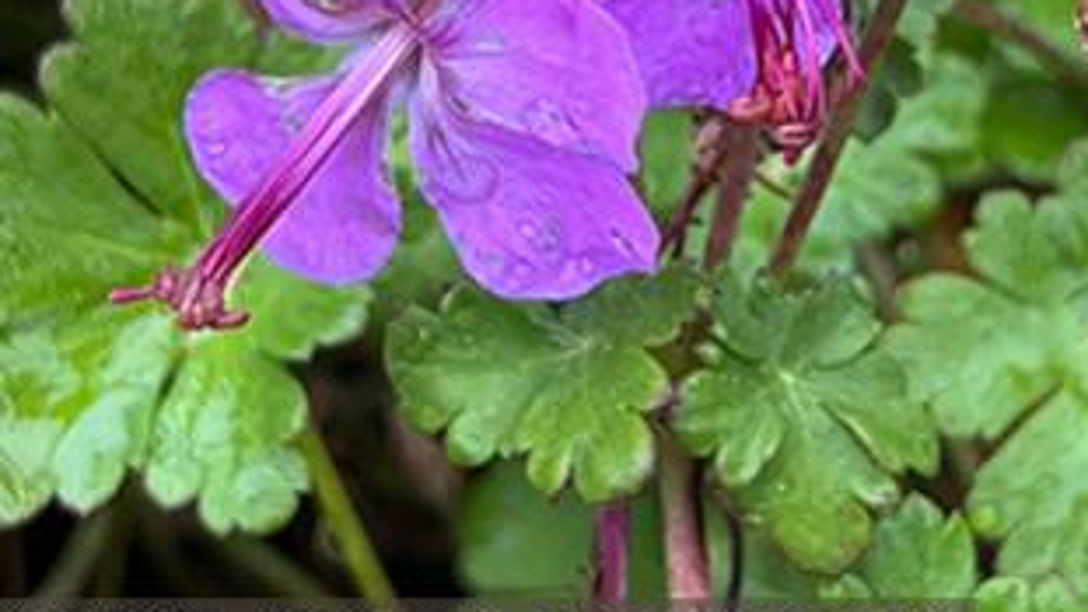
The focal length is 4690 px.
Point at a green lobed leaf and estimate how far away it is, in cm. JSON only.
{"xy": [547, 379], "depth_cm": 23.1}
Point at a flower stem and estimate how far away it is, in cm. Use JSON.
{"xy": [841, 127], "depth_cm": 23.0}
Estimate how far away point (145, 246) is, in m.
0.254
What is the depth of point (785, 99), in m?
0.203
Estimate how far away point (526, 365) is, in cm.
23.2
